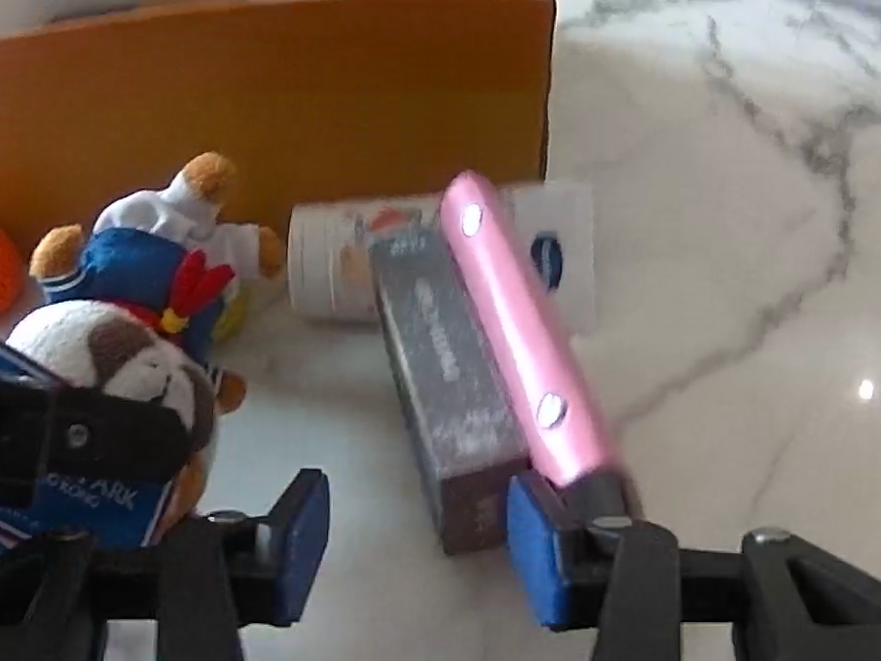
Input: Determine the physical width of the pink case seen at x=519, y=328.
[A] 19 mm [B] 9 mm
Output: A
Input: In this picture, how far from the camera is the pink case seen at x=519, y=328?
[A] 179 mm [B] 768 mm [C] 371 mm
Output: A
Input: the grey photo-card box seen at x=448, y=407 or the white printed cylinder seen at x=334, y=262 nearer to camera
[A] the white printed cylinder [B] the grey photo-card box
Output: B
